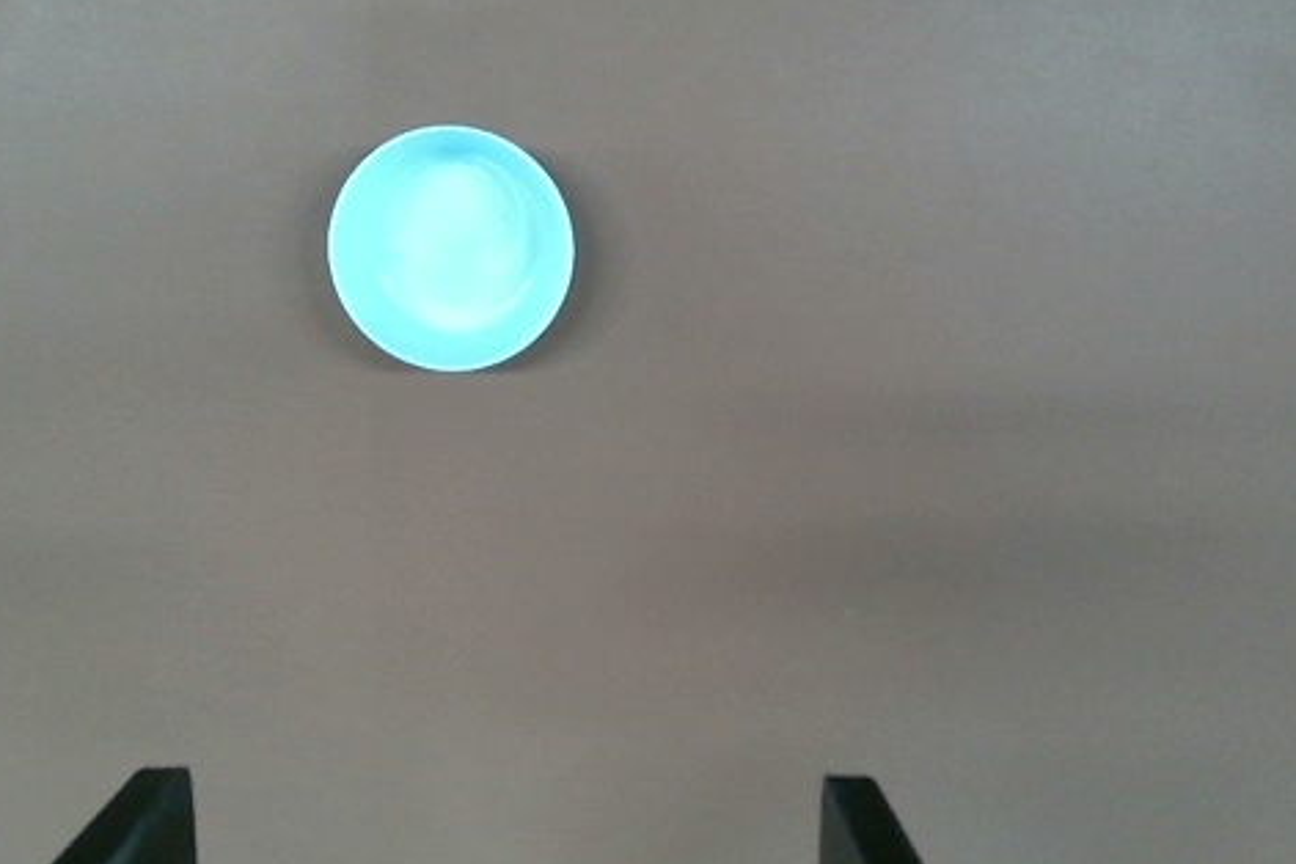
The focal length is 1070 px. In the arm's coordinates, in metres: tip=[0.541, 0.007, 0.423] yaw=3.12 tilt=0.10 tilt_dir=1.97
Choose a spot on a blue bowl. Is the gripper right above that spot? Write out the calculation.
Blue bowl: at (449, 227)
Where the gripper would land: (526, 358)
Gap right in the image ≈ -0.039 m
Gap up in the image ≈ 0.071 m
Image right, in the arm's axes = (cos(yaw), sin(yaw)) = (cos(3.12), sin(3.12)) = (-1.000, 0.022)
Image up, in the arm's axes = (-sin(yaw), cos(yaw)) = (-0.022, -1.000)
Move = gap right × image right + gap up × image up = -0.039 × (-1.000, 0.022) + 0.071 × (-0.022, -1.000) = (0.037, -0.072) m
Goal = tip + move = (0.541, 0.007) + (0.037, -0.072) = (0.578, -0.065) m
Distance to move = √(0.037² + (-0.072)²) = 0.081 m
Lined up (within 0.02 m)? 0.081 ≥ 0.02, so no
